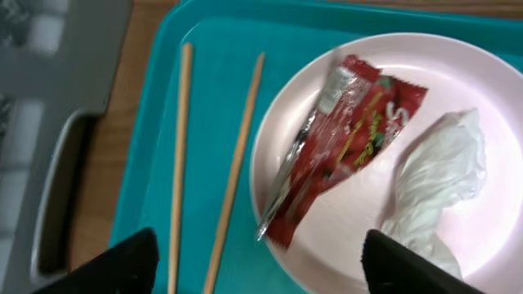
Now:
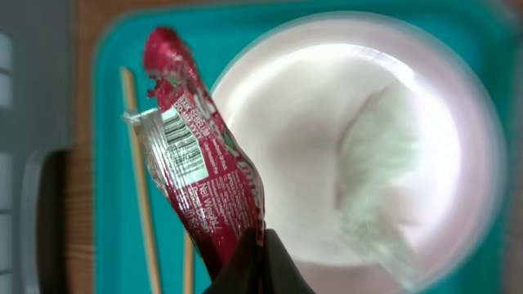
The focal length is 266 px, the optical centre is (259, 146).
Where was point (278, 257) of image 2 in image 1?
on the gripper
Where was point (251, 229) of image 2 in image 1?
on the gripper
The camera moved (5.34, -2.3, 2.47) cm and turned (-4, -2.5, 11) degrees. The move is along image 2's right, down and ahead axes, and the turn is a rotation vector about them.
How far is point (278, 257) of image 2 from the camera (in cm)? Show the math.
Same point in image 1: it moves with the camera, so can't triangulate
Depth ≈ 7.0 cm
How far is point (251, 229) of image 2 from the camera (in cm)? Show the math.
Same point in image 1: it moves with the camera, so can't triangulate
Depth ≈ 9.0 cm
